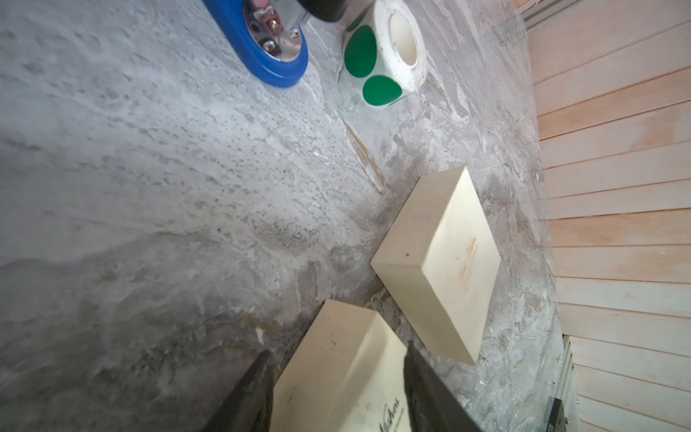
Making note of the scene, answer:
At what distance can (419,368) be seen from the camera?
0.080m

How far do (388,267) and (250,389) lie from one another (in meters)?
0.092

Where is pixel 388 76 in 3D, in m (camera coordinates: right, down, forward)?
(0.029, -0.078, 0.140)

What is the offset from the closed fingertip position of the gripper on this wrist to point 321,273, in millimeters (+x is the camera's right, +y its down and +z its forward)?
(-9, -24, 33)

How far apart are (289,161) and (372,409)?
105 millimetres

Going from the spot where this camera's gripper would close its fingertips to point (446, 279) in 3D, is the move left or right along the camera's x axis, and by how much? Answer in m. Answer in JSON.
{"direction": "right", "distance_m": 0.063}

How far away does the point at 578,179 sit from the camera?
0.549 meters

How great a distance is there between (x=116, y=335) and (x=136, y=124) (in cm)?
6.6

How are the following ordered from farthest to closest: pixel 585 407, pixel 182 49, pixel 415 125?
pixel 585 407
pixel 415 125
pixel 182 49

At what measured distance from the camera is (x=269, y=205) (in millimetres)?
113

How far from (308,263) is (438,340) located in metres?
0.109

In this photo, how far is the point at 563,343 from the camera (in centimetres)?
57.5

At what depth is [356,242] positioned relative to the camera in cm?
14.6

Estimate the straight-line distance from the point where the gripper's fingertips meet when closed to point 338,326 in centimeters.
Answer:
1.6

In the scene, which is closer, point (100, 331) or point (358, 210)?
point (100, 331)

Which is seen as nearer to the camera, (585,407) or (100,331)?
(100,331)

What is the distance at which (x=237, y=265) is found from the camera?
0.101 m

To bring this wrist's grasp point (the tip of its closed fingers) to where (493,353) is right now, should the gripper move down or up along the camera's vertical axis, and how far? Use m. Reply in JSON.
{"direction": "down", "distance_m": 0.090}

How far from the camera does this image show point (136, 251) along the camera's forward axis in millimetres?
81

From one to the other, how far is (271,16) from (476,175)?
0.256 m

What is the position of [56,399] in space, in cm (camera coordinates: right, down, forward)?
(-7.9, 4.7, 6.7)

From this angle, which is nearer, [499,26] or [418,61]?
[418,61]

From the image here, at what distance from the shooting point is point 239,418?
6.3 centimetres

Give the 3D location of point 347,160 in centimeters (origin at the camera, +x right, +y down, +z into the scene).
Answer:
(0.5, -3.4, 14.7)

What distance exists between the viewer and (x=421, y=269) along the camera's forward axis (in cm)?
12.6

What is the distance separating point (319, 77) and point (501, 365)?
34.9cm

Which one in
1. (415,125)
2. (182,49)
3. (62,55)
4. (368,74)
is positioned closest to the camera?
(62,55)
